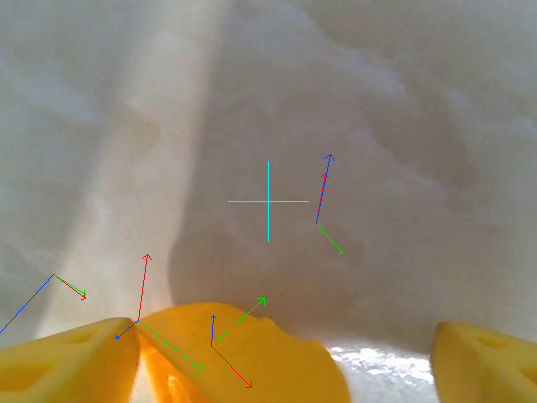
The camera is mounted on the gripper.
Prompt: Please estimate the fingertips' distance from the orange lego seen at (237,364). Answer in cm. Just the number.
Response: 1.6

